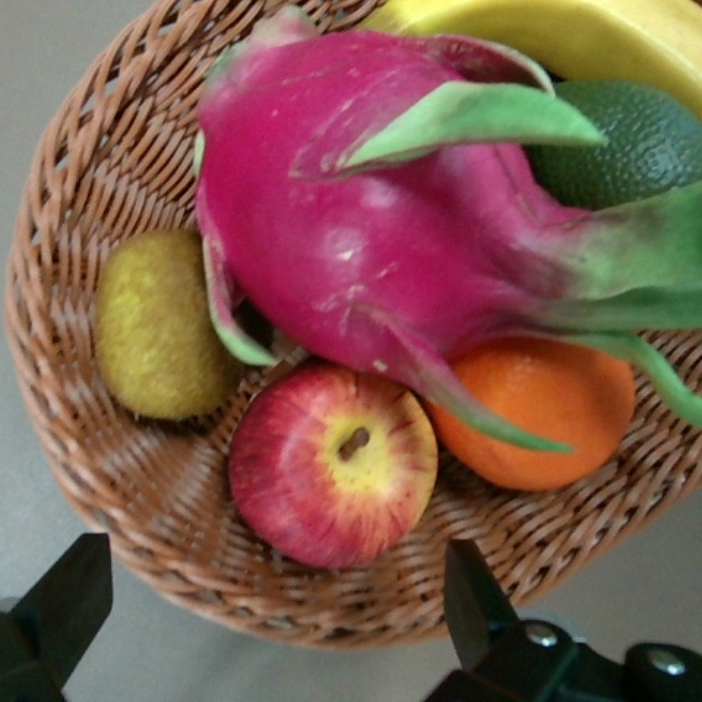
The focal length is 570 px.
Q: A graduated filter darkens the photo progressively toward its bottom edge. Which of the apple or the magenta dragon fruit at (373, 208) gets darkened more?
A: the apple
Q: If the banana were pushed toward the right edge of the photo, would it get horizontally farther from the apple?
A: yes
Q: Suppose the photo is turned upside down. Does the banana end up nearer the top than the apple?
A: no
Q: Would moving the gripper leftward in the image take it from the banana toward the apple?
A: yes
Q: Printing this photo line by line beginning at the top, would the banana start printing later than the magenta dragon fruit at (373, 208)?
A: no
